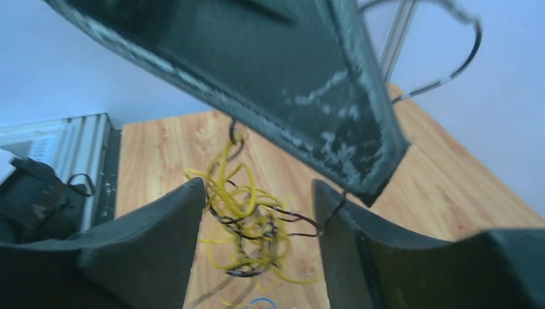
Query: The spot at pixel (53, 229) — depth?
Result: Somewhere near 376 millimetres.
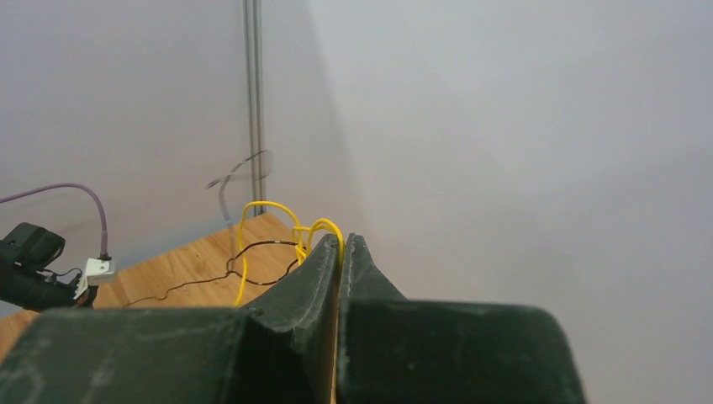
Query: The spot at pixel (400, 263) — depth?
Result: Somewhere near 780 millimetres.
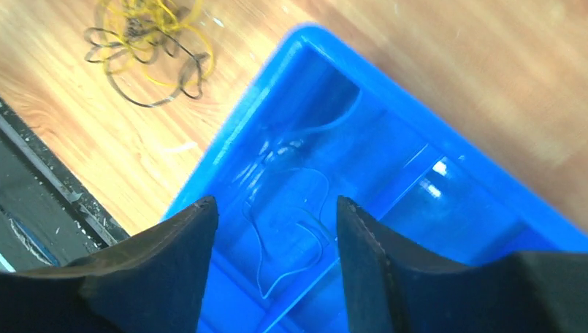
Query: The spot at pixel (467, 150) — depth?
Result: Somewhere near 130 millimetres.
